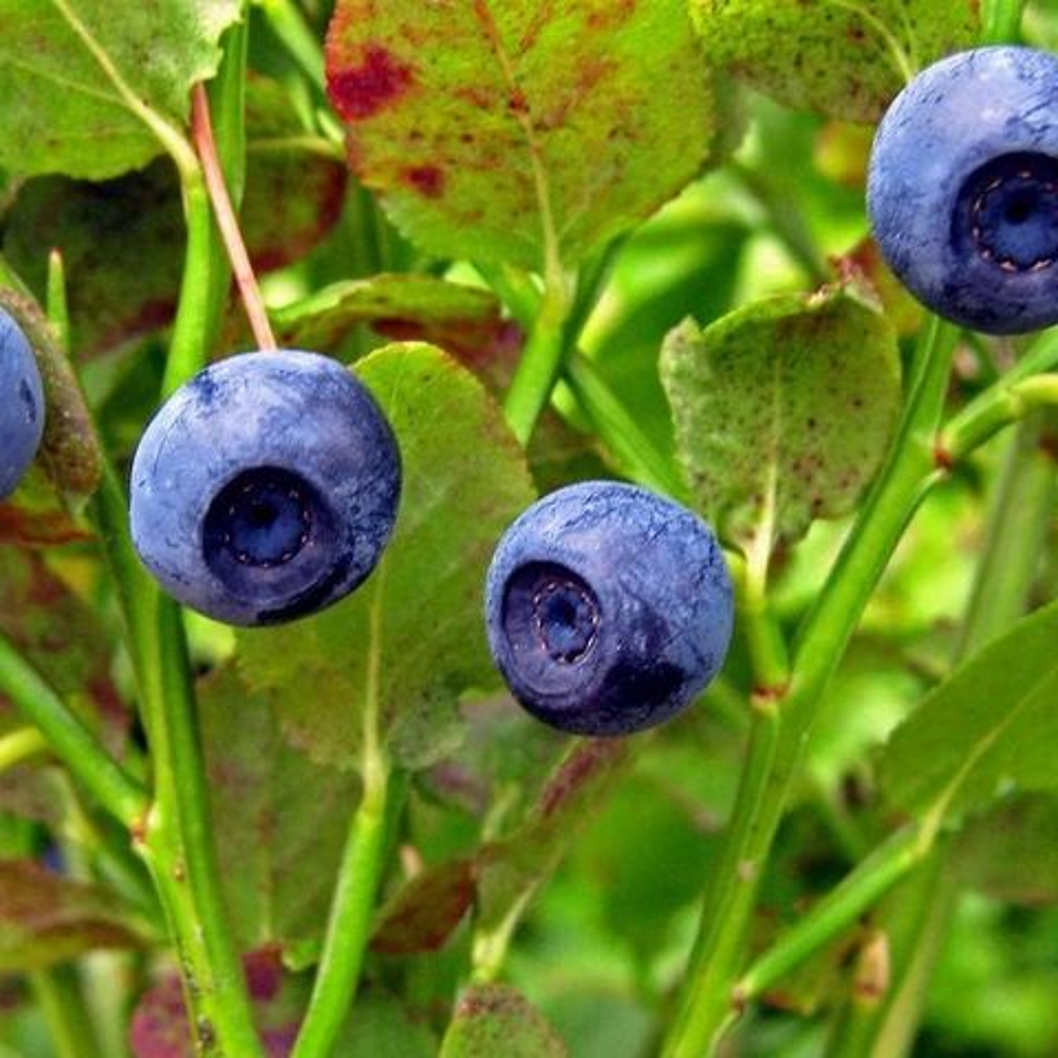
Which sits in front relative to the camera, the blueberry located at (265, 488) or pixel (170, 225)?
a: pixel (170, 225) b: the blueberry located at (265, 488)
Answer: b
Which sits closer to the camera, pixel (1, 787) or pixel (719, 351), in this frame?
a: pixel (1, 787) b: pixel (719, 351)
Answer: b
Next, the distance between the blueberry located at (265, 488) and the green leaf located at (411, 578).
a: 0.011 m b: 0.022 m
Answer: a
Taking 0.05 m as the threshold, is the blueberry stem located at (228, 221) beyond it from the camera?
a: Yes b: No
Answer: a
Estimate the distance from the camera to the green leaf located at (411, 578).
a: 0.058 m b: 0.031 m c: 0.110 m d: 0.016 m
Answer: c
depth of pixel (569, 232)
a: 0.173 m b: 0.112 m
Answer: b
